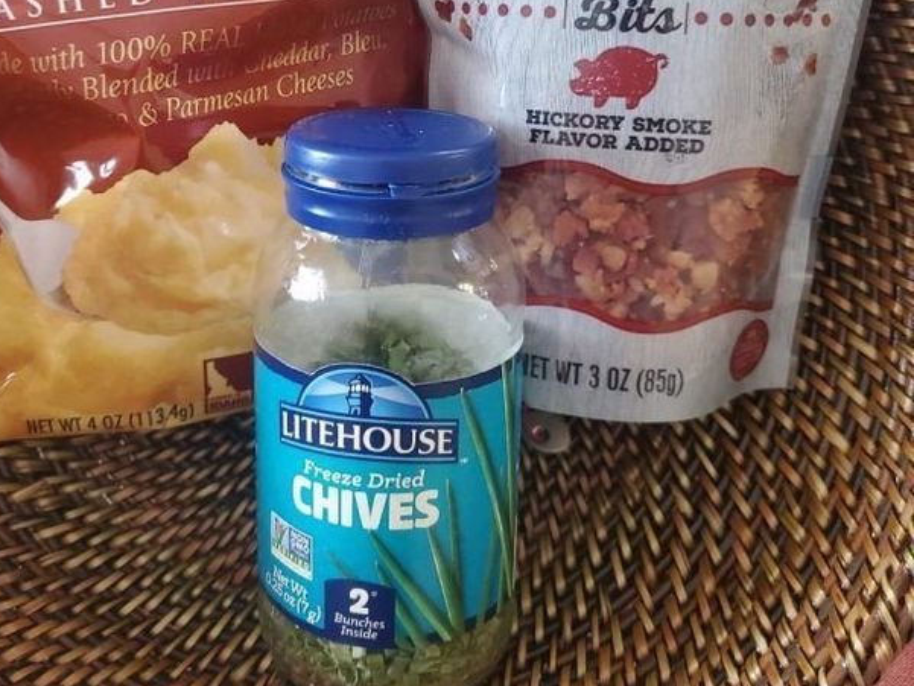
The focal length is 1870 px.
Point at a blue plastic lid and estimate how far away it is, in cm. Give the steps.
Position in the image: (390, 172)
Endpoints: (283, 172), (498, 174)
Span in pixels = √((498 − 283)² + (174 − 172)²) = 215 px
Physical span ≈ 3.8 cm
Distance from the camera = focal length × physical span / span in pixels = 1870 × 3.8 / 215 = 33.1 cm
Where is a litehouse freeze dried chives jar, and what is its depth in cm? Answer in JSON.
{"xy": [387, 409], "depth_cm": 33.1}
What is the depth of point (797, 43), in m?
0.362
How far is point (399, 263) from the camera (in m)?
0.353
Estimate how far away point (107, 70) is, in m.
0.370
